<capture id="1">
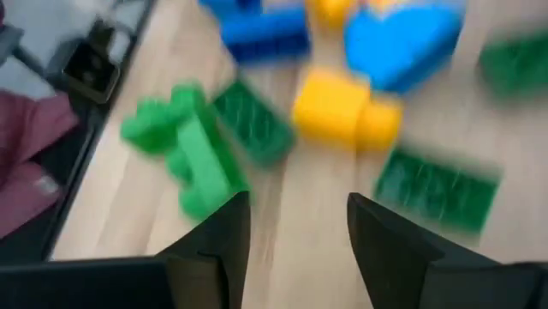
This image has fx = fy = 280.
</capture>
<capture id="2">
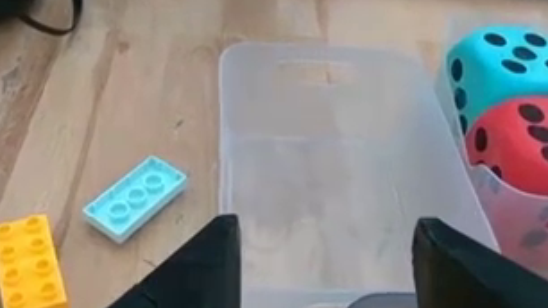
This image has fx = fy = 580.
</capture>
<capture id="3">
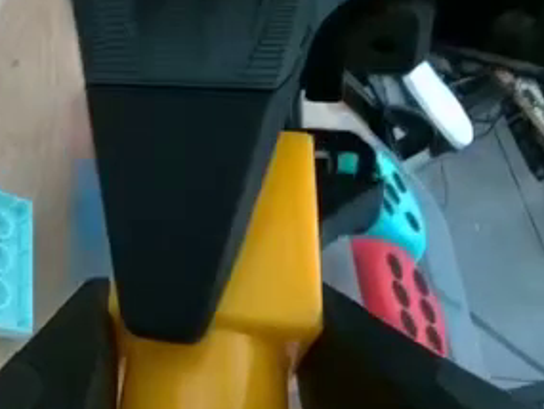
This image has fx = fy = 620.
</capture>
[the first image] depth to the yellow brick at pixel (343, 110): 15 cm
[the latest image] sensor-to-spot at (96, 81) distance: 8 cm
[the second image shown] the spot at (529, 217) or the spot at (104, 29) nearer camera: the spot at (529, 217)
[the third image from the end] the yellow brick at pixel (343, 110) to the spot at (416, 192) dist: 6 cm
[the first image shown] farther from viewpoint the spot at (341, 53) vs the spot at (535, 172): the spot at (341, 53)
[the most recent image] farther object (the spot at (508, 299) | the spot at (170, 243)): the spot at (508, 299)
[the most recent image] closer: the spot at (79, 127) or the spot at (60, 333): the spot at (60, 333)
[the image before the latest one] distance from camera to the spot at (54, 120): 43 cm
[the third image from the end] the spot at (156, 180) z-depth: 21 cm
